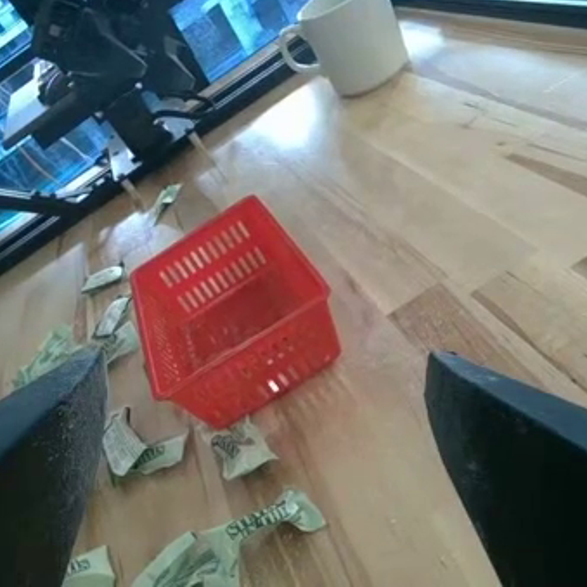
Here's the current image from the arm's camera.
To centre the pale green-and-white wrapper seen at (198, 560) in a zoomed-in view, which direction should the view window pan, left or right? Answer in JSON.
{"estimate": "left"}

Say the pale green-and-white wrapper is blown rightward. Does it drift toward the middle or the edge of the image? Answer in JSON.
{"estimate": "the middle"}

